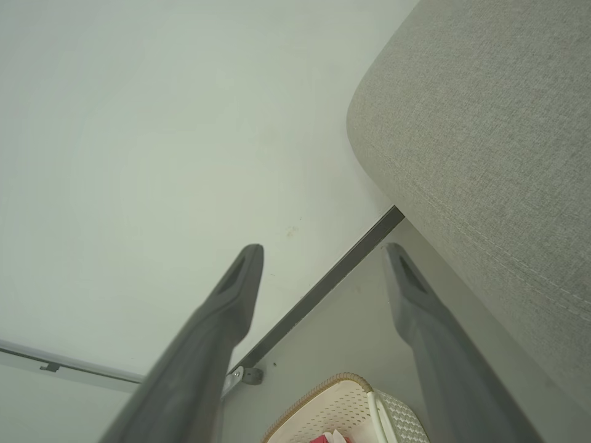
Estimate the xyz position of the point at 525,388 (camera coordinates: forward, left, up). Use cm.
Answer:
(36.6, -33.0, -24.0)

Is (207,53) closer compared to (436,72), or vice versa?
(436,72)

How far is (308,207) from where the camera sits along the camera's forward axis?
2.242ft

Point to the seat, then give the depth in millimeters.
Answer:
(556, 154), 161 millimeters

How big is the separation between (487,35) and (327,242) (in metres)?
0.55

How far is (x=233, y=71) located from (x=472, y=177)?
1.479ft

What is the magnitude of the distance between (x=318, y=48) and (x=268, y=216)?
34.0 centimetres

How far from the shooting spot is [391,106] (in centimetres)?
34.6

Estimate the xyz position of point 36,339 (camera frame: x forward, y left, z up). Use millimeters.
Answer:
(798, 658, -302)

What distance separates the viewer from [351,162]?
63.7cm

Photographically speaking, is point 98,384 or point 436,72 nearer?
point 436,72

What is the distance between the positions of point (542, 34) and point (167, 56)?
0.51 metres

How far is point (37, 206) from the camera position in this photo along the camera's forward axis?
0.62 m

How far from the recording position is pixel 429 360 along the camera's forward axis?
6.5 centimetres

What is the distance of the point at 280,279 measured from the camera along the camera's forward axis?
2.583 ft

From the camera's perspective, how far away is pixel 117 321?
798 millimetres

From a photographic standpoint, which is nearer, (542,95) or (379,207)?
(542,95)

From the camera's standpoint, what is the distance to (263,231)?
0.71 metres
